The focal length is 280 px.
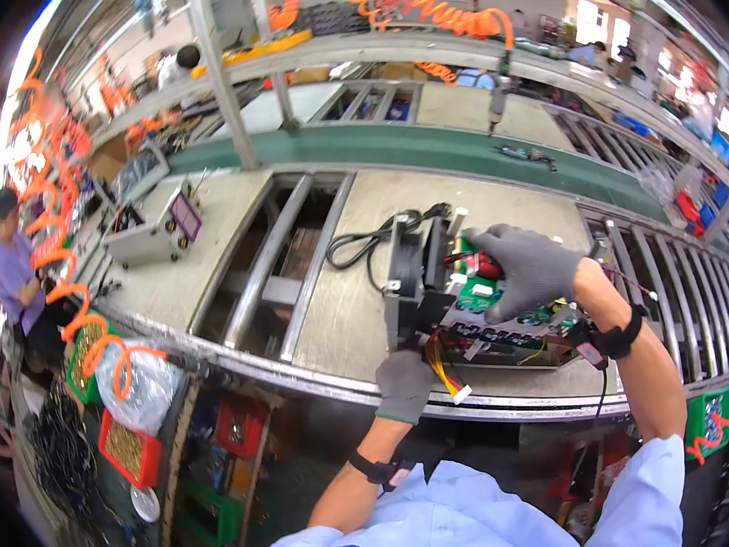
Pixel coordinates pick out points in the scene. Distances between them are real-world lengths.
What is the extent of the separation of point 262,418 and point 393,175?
0.869 m

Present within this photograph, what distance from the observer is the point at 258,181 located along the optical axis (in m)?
0.884

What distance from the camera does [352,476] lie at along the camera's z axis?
0.326 meters

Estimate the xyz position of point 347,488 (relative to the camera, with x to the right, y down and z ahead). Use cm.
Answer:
(-2.9, 30.4, 31.0)

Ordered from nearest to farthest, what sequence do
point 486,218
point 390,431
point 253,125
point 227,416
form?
point 390,431 < point 486,218 < point 227,416 < point 253,125

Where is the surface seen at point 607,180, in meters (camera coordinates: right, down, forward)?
(0.953, -0.381, 0.750)

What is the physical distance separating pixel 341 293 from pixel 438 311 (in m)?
0.271

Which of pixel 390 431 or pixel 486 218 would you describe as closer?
pixel 390 431

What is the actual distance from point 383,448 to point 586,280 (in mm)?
339

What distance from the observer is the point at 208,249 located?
0.711m

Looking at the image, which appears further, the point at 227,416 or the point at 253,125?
the point at 253,125

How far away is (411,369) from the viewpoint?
0.386 metres

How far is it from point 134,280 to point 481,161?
120.1 centimetres

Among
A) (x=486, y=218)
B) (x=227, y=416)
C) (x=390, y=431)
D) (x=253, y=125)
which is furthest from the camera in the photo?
(x=253, y=125)

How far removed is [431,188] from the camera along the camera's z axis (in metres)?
0.749

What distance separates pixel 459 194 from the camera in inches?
28.62

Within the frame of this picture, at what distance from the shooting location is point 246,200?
829 mm

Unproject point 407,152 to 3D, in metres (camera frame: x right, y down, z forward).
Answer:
(0.142, -0.408, 0.876)

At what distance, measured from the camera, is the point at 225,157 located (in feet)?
3.606

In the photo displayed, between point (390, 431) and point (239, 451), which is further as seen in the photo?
point (239, 451)

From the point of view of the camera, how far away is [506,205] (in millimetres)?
688

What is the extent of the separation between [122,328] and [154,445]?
39.4 cm

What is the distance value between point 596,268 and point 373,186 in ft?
2.132
